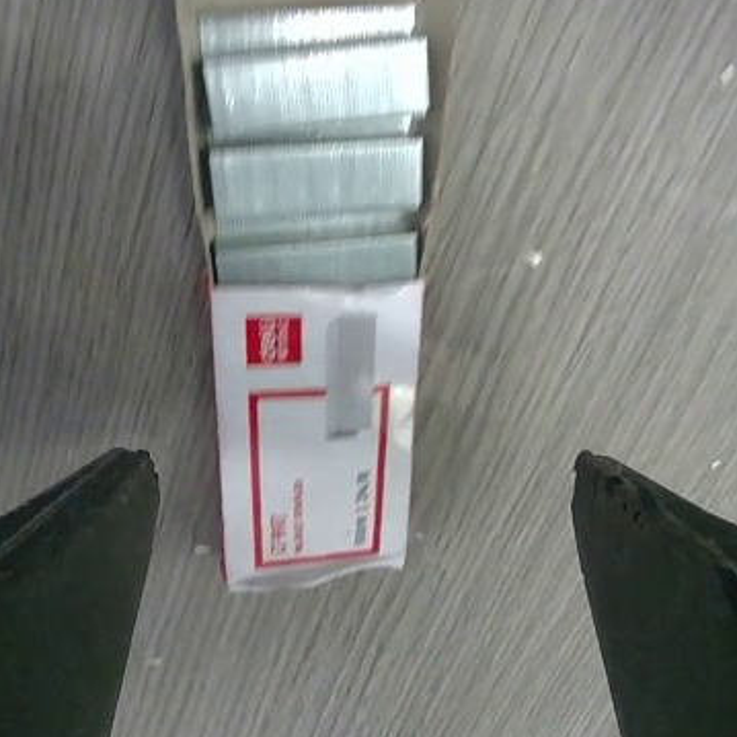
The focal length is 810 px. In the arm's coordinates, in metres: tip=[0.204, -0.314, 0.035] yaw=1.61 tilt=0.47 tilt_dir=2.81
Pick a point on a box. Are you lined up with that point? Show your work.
Box: pixel (317, 362)
Going straight down, the gripper lands at: (352, 443)
Gap right in the image ≈ -0.006 m
Gap up in the image ≈ 0.018 m
Image right, in the arm's axes = (cos(yaw), sin(yaw)) = (cos(1.61), sin(1.61)) = (-0.039, 0.999)
Image up, in the arm's axes = (-sin(yaw), cos(yaw)) = (-0.999, -0.039)
Move = gap right × image right + gap up × image up = -0.006 × (-0.039, 0.999) + 0.018 × (-0.999, -0.039) = (-0.018, -0.007) m
Target = tip + move = (0.204, -0.314) + (-0.018, -0.007) = (0.186, -0.321) m
Length of the move = √((-0.018)² + (-0.007)²) = 0.019 m
Lined up (within 0.02 m)? 0.019 < 0.02, so yes
